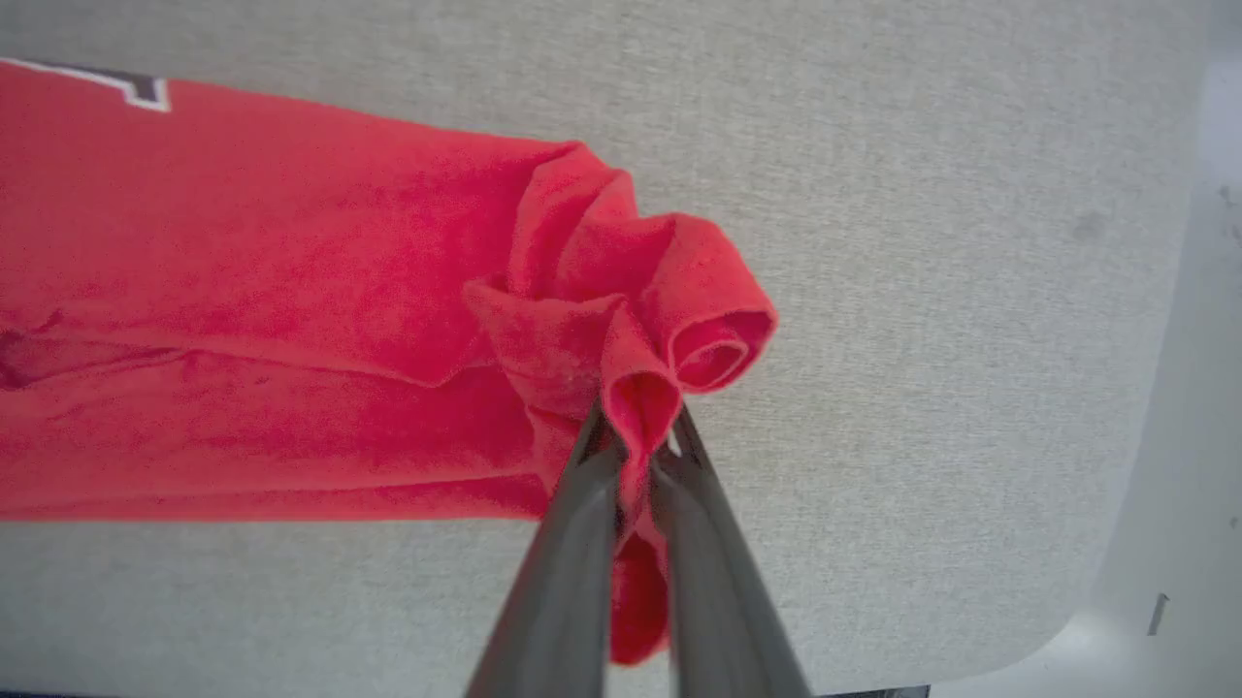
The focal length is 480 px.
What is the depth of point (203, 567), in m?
0.163
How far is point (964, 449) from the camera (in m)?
0.200
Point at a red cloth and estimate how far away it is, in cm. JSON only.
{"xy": [334, 297], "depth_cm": 14.4}
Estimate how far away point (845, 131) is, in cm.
17.2
